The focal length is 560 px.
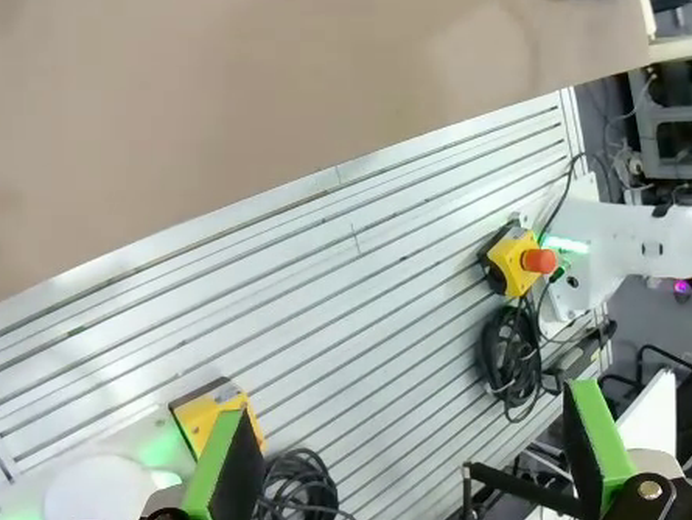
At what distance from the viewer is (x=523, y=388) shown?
2.860ft

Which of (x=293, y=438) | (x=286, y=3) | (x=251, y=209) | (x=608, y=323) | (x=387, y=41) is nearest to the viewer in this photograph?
(x=286, y=3)

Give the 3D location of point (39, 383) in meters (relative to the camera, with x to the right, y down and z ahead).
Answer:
(-0.310, 0.123, 0.503)

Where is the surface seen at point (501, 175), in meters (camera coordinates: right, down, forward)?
(0.238, -0.130, 0.839)

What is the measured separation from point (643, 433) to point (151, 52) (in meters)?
1.112

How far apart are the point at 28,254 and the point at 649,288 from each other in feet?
9.958

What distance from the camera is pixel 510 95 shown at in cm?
63.5

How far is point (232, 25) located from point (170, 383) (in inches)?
14.58

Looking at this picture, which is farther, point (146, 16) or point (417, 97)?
point (417, 97)

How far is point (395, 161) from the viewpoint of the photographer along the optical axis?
2.376ft

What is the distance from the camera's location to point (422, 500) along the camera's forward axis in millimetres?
830

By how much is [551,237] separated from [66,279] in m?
0.715

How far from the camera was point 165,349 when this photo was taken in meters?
0.579

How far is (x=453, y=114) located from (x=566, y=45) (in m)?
0.255

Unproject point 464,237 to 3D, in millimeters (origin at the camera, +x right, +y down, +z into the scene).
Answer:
(171, -33, 808)

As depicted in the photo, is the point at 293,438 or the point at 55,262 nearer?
the point at 55,262

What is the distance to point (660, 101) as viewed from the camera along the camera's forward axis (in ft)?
7.562

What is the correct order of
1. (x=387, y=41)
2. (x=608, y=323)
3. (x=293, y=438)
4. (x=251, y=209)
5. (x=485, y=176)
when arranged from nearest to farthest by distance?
(x=387, y=41)
(x=251, y=209)
(x=293, y=438)
(x=485, y=176)
(x=608, y=323)

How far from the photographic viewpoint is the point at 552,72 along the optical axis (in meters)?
0.681

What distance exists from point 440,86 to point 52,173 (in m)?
0.391

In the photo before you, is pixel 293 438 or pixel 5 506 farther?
pixel 293 438

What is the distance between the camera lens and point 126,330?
553mm

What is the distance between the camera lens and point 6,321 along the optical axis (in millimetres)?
482
